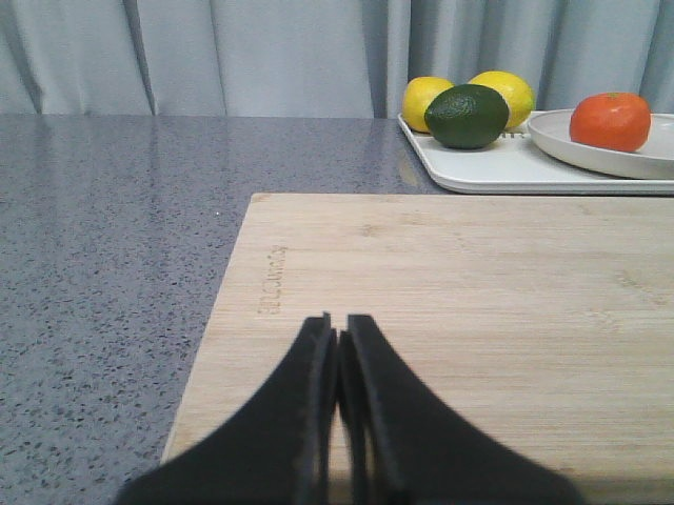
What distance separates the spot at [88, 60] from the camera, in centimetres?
About 62.3 centimetres
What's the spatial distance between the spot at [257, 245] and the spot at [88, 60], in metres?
About 0.458 metres
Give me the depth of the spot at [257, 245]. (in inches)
About 11.9 inches
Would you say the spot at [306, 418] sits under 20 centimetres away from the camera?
Yes
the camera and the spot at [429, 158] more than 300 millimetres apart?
Yes
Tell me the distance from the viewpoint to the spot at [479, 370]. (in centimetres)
About 20.6 centimetres
